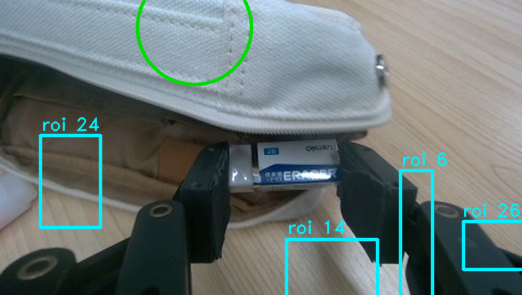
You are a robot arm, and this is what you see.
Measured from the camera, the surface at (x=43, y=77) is 18cm away.
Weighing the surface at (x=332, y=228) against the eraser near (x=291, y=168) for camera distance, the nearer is the eraser near (x=291, y=168).
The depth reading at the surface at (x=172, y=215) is 6cm.
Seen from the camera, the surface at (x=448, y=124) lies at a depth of 15cm.
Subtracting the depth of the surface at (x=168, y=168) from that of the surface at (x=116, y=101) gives 3cm.
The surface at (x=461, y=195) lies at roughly 13cm from the camera.
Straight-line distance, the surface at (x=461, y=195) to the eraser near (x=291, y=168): 9cm.
